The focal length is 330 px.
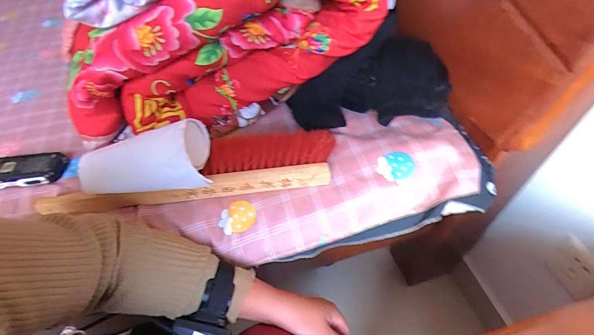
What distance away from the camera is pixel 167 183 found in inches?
15.74

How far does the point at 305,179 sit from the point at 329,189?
0.120 ft

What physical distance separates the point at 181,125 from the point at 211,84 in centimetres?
9.3

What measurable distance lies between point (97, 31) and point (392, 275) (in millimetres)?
794

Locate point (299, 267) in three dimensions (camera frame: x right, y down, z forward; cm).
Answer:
(0.5, 19.6, 63.6)

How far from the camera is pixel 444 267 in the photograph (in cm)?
83.7

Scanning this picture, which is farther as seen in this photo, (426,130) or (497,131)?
(426,130)

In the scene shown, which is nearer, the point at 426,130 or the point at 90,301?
the point at 90,301

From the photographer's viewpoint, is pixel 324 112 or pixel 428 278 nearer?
pixel 324 112

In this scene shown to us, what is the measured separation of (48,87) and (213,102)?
0.43 metres

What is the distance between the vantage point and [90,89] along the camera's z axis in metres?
0.40

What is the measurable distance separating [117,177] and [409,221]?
389 millimetres

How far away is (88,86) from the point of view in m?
0.40

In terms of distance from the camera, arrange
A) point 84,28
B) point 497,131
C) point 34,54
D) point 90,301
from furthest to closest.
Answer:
point 34,54 > point 84,28 > point 497,131 > point 90,301

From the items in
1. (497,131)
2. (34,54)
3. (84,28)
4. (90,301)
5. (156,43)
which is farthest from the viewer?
(34,54)

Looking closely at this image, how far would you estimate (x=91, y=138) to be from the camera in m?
0.47

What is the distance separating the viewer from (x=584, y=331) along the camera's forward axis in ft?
1.13

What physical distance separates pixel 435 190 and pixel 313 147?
177mm

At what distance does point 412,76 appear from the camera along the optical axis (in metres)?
0.48

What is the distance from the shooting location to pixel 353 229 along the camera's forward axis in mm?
439

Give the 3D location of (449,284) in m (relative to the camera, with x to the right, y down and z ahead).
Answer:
(0.393, 0.302, 0.839)

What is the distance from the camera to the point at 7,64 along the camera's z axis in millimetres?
724

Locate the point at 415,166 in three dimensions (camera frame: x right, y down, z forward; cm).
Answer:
(16.7, -0.2, 45.8)
